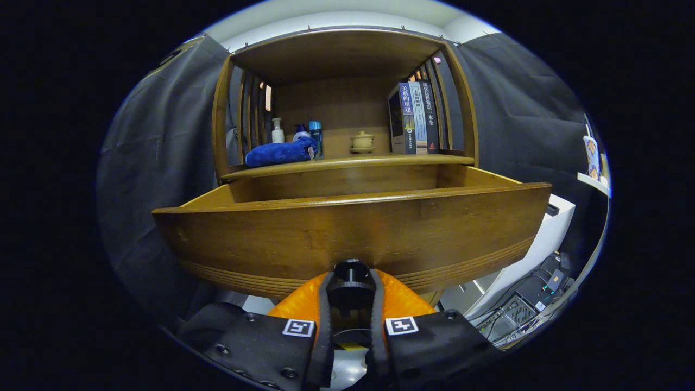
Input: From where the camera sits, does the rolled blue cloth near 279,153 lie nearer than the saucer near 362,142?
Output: Yes
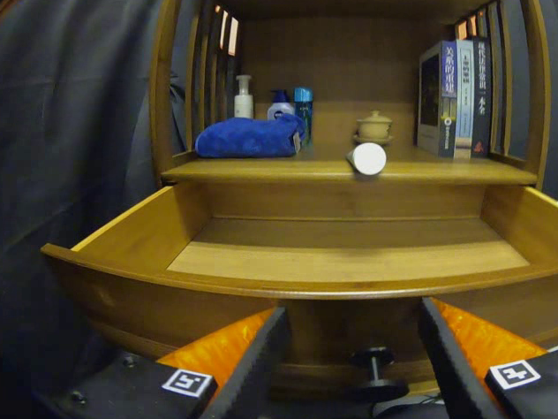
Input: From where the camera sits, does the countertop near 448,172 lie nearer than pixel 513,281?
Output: No
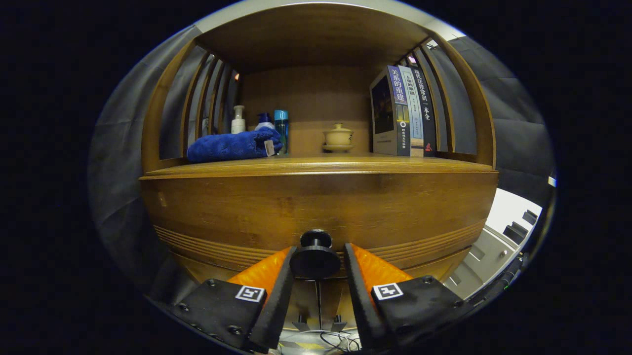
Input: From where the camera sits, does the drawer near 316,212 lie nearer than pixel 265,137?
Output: Yes
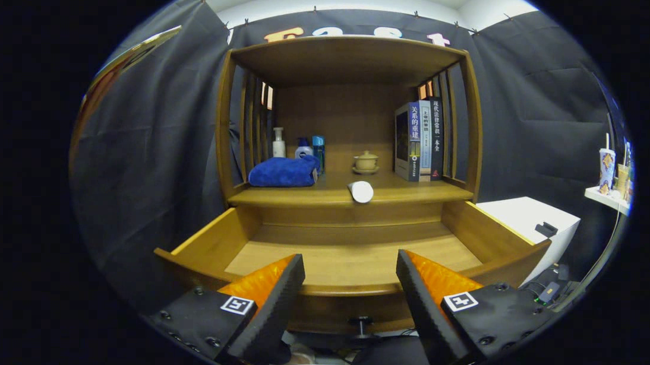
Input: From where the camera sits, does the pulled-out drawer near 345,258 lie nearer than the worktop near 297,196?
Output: Yes
